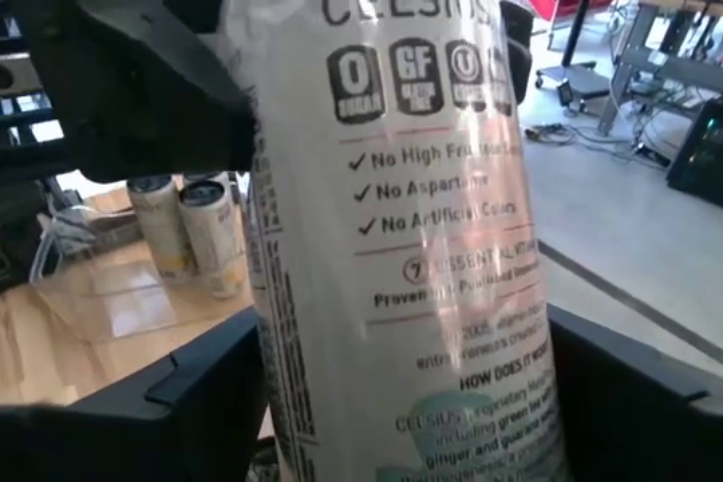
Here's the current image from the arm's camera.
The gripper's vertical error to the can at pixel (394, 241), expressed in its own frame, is 0.033m up.
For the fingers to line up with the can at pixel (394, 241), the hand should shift 0.005m to the left.
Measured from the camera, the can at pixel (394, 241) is 0.065m away.
